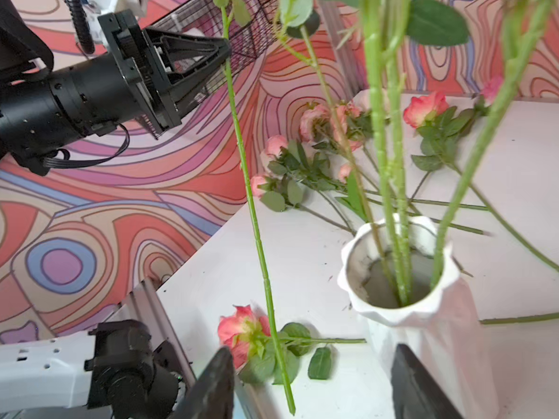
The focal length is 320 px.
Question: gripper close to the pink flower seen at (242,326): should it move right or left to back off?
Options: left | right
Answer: right

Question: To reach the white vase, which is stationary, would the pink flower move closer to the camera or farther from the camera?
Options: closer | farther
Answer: closer

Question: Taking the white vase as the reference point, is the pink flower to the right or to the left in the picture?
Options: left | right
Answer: left

